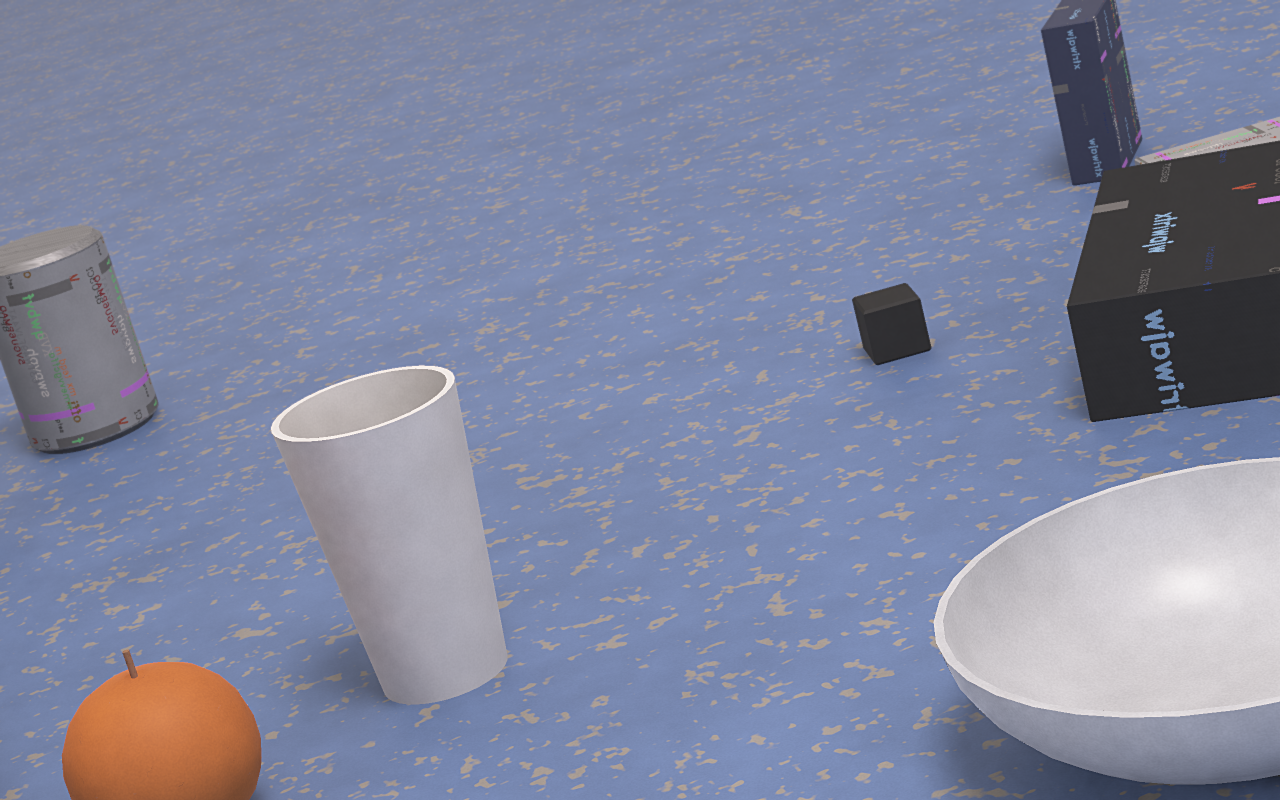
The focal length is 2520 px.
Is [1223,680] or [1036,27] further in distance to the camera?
[1036,27]

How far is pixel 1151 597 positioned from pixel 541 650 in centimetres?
24.6

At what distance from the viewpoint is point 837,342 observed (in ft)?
4.041

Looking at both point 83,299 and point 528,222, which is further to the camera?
point 528,222

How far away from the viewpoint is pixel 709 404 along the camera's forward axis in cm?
119.3

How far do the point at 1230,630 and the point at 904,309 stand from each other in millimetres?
370

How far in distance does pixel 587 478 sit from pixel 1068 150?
0.387m

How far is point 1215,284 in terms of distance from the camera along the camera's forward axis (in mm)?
1015

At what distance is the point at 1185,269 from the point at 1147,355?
0.039m

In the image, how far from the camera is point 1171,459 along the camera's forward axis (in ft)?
3.258

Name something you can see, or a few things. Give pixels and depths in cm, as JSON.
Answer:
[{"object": "cup", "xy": [400, 526], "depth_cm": 92.3}, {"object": "box", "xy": [1091, 87], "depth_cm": 135.6}]

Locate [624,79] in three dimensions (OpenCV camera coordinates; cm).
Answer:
(-1.2, -24.9, 196.3)

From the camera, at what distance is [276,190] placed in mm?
1901

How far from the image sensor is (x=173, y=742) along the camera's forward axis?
857mm

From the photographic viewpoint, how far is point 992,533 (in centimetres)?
96.9

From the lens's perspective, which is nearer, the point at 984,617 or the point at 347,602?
the point at 984,617

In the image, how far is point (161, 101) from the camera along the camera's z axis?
242.3 centimetres

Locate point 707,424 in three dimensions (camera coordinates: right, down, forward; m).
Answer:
(0.031, 0.011, 1.168)
